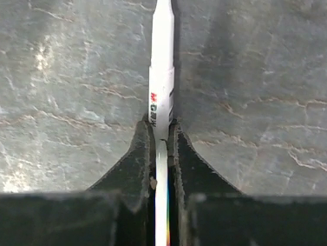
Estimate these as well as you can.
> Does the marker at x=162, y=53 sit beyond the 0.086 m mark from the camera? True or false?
True
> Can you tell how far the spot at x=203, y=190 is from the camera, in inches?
3.2 in
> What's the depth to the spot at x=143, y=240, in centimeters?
5.3 cm
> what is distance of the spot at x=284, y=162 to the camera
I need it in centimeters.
15.9 cm
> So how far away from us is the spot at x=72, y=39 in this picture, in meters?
0.136 m
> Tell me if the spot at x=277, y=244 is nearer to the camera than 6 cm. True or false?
True
